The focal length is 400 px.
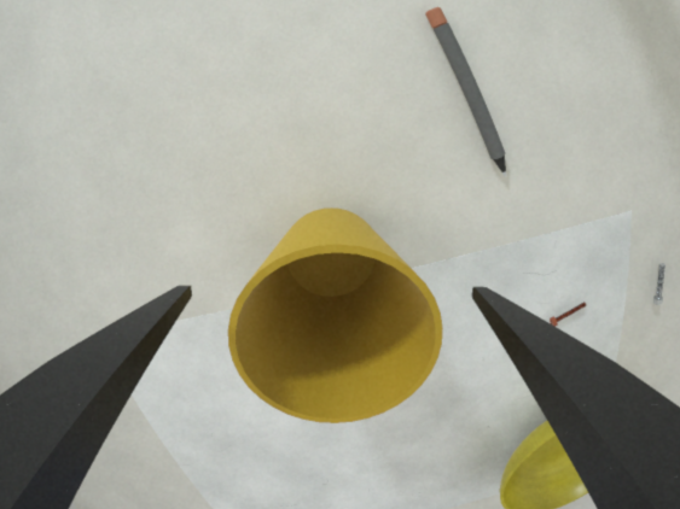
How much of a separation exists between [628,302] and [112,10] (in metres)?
0.427

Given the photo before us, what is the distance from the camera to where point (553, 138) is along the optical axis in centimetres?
21.8

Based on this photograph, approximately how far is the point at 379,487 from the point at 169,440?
0.195 m

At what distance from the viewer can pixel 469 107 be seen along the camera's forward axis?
211mm

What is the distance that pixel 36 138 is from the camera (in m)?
0.203

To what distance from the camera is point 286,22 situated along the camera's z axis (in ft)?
0.625

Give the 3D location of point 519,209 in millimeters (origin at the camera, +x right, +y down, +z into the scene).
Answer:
(115, -29, 235)

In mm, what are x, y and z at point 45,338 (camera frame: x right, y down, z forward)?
(-240, 69, 258)

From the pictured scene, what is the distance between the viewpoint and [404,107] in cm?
21.1

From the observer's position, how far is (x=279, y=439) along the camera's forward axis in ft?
0.974

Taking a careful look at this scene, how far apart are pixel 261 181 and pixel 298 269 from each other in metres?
0.057

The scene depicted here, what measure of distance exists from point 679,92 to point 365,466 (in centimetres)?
40.1

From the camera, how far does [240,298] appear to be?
0.461ft

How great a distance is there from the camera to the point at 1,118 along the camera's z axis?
0.195 m
